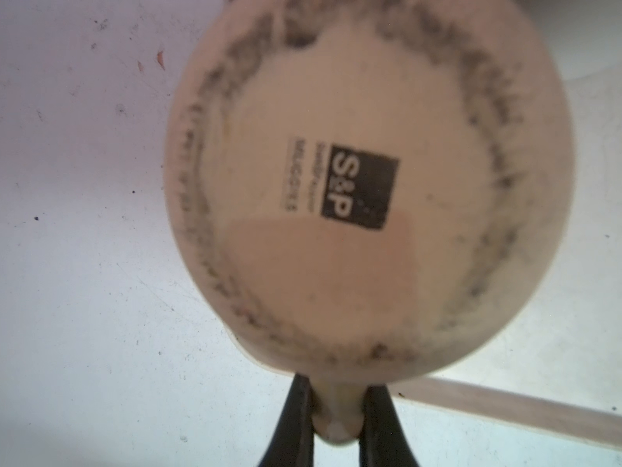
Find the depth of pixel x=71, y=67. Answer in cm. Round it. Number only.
15
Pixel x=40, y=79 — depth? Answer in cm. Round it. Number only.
16
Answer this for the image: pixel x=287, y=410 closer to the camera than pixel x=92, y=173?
yep
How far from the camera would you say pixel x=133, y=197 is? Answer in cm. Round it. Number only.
16
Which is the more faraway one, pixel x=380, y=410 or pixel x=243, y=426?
pixel x=243, y=426
